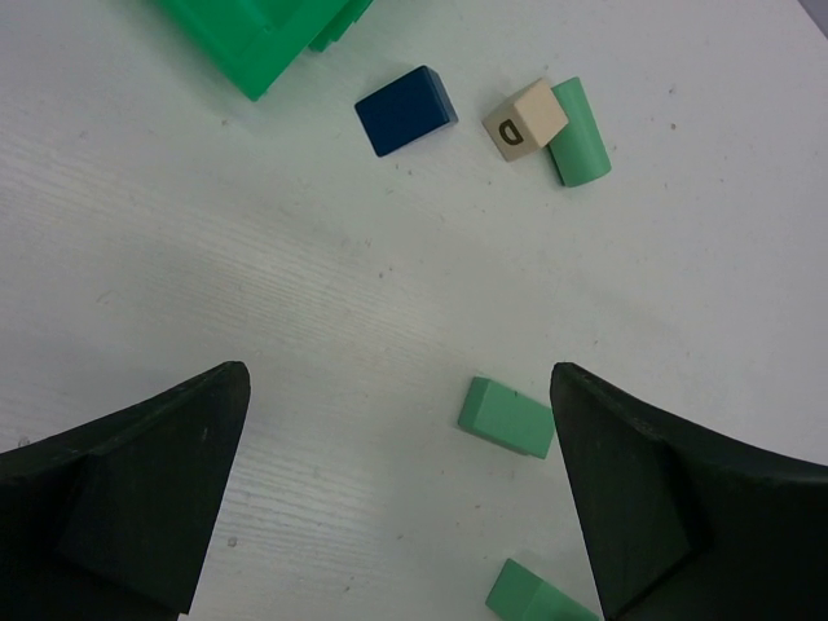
I want a half-size crop that excludes the green rounded block at pixel [578, 133]. Which half do I discard, right or left?
right
If a robot that mixes up left and right were told to grab the one on the right in this view, which of the green rounded block at pixel [578, 133] or the dark blue block at pixel [405, 110] would it grab?
the dark blue block
